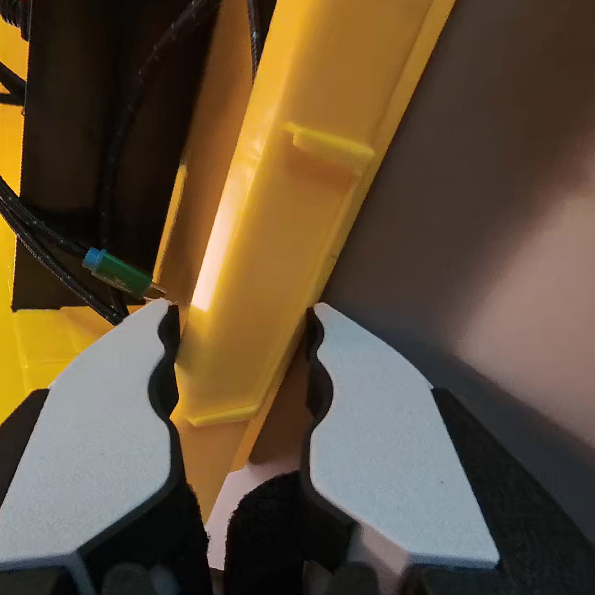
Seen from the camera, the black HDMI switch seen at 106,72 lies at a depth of 19.5 centimetres.
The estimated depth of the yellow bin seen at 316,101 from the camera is 9.3 centimetres.
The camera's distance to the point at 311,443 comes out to 7.8 centimetres.
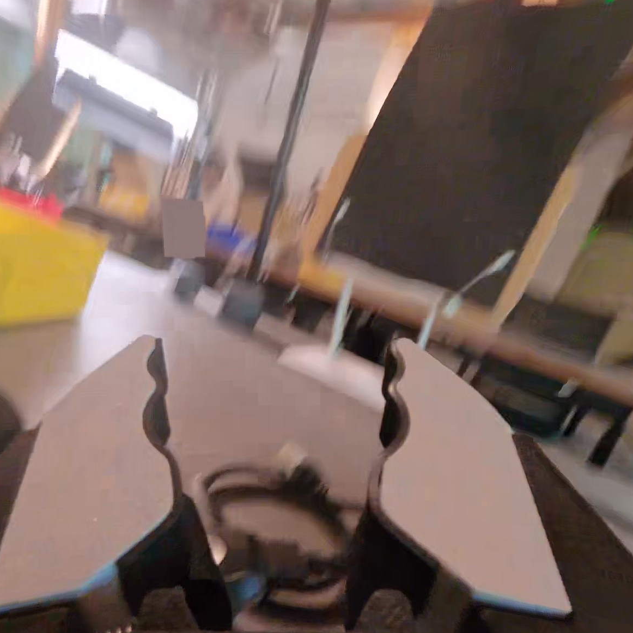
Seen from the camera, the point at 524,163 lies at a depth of 62.8 centimetres.
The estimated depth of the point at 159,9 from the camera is 509.6 centimetres.
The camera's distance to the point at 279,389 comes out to 55.4 centimetres.
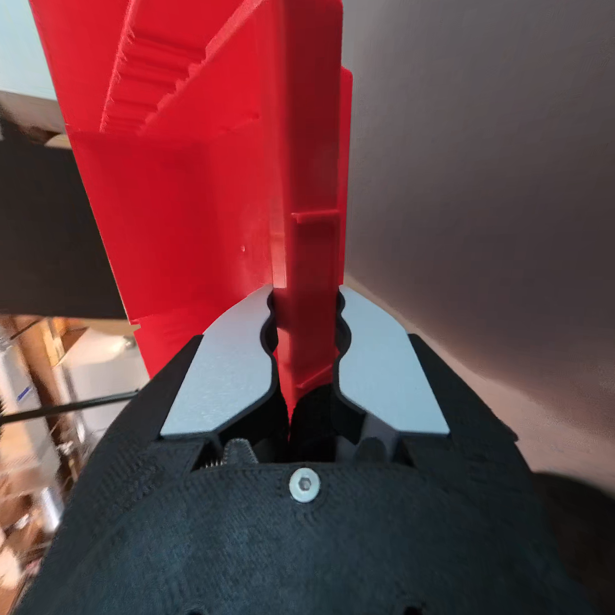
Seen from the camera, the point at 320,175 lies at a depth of 9.5 centimetres.
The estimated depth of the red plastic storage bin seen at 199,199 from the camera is 30.7 centimetres.
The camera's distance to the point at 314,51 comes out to 8.1 centimetres.
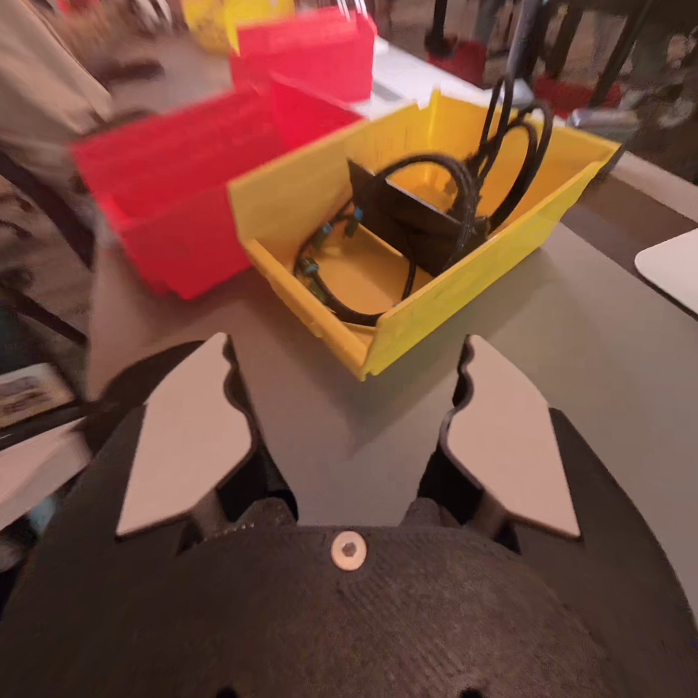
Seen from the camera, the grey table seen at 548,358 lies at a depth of 26.8 centimetres.
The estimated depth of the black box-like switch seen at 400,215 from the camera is 31.2 centimetres.
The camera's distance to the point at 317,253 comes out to 36.2 centimetres.
